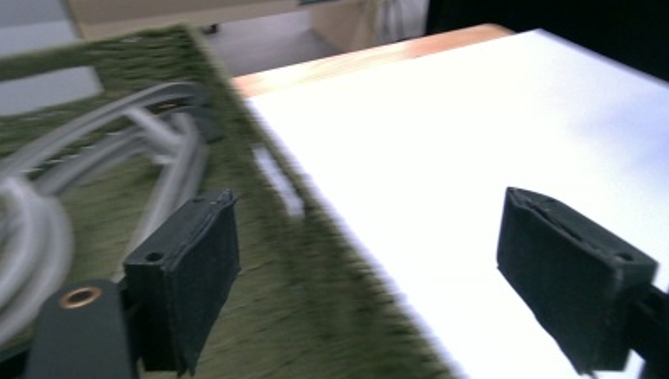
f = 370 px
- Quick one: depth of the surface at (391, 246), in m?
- 0.299 meters
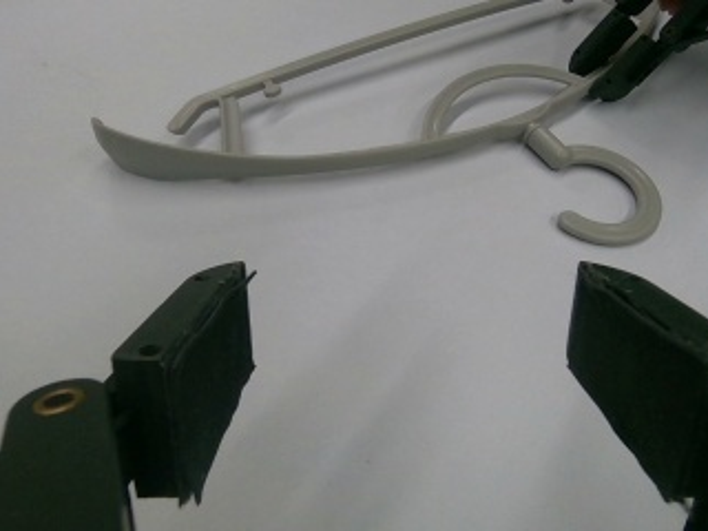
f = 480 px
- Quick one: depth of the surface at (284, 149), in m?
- 0.260 meters
